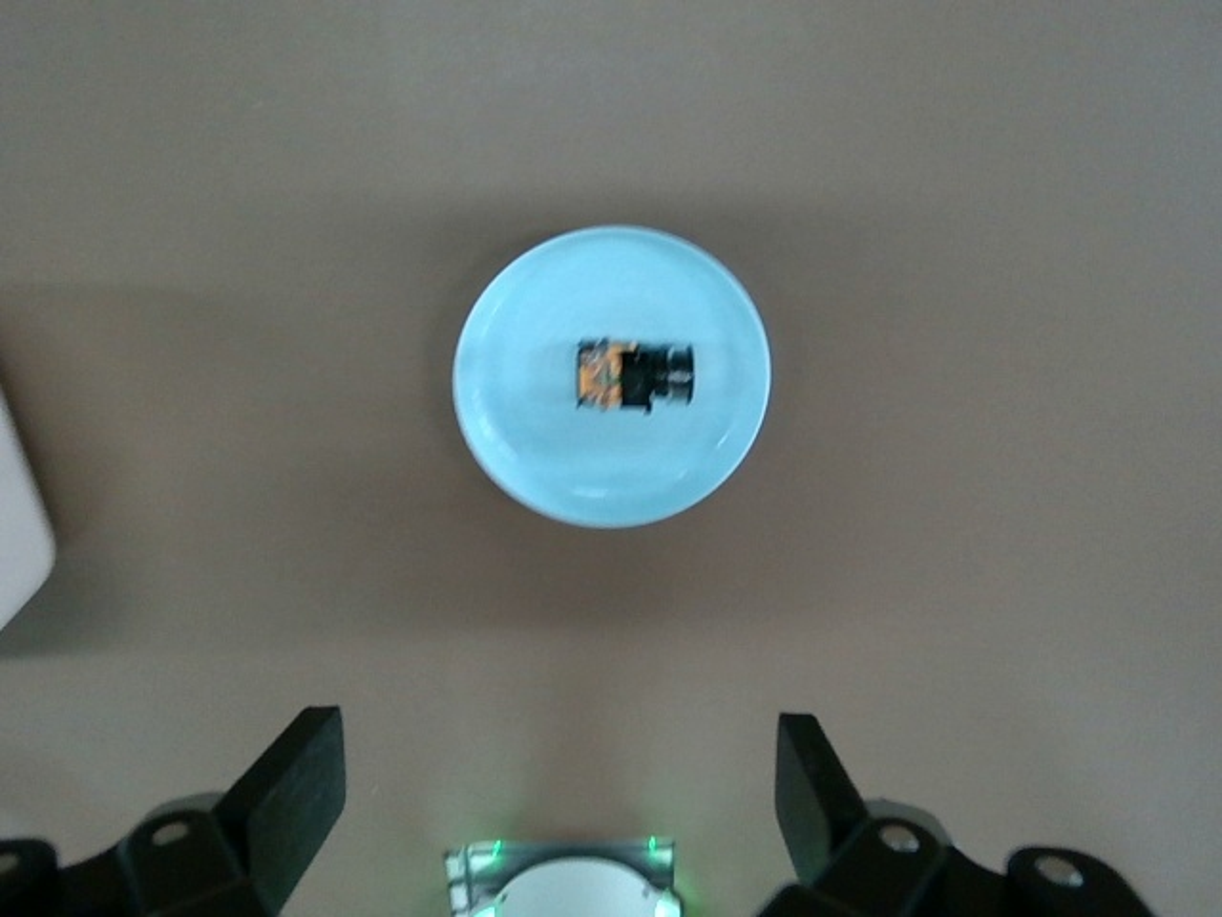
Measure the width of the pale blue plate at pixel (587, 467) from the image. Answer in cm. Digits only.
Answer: 18.6
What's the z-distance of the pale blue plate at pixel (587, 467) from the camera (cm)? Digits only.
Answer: 47.2
